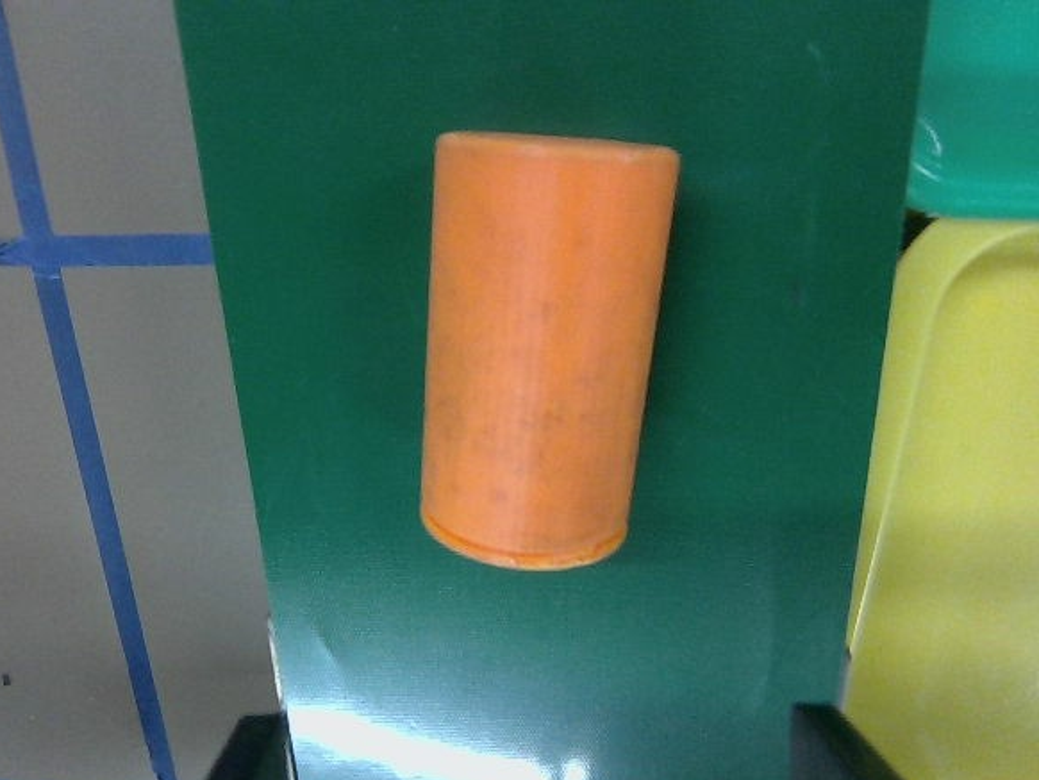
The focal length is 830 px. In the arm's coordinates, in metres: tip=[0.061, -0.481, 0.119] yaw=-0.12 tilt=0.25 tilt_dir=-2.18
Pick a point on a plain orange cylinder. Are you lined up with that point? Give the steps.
Plain orange cylinder: at (548, 224)
Where the gripper would land: (542, 583)
Error right in the picture ≈ 0.003 m
Error up in the picture ≈ 0.093 m
Picture right, in the arm's axes = (cos(yaw), sin(yaw)) = (cos(-0.12), sin(-0.12)) = (0.993, -0.120)
Picture up, in the arm's axes = (-sin(yaw), cos(yaw)) = (0.120, 0.993)
Move = error right × picture right + error up × picture up = 0.003 × (0.993, -0.120) + 0.093 × (0.120, 0.993) = (0.014, 0.092) m
New position = tip + move = (0.061, -0.481) + (0.014, 0.092) = (0.075, -0.389) m
Distance to move = √(0.014² + 0.092²) = 0.093 m
Lined up (within 0.02 m)? 0.093 ≥ 0.02, so no
